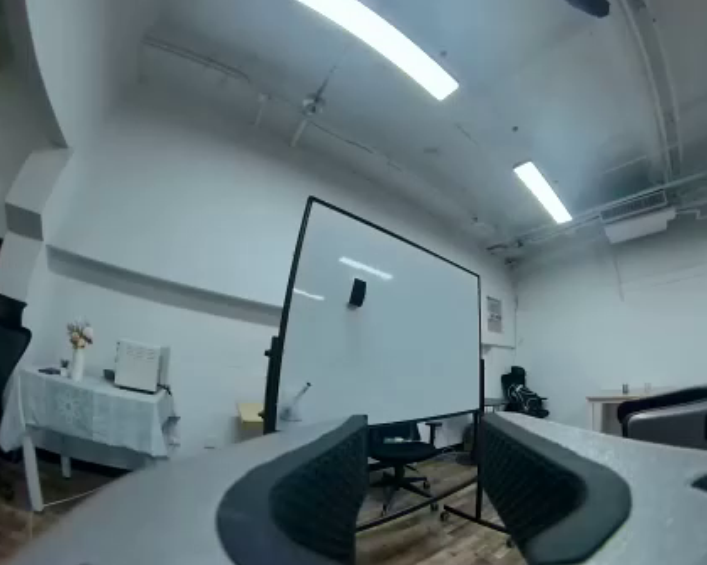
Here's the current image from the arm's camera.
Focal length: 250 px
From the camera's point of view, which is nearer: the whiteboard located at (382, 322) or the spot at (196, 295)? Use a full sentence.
Of the whiteboard located at (382, 322) and the spot at (196, 295), the camera is closer to the whiteboard located at (382, 322).
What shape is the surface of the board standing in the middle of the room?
It is rectangular.
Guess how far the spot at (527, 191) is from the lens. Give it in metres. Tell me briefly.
The scene depth at the spot at (527, 191) is 2.77 m.
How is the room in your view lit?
It is lit by bright, long white lights on the ceiling.
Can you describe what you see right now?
I see a white-walled room with a black-framed whiteboard on a rolling stand, office chairs, a cloth-covered table with a vase of flowers on the left, and my gripper's dark fingers in the foreground.
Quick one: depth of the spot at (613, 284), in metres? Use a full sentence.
From the lens, the spot at (613, 284) is about 2.50 m away.
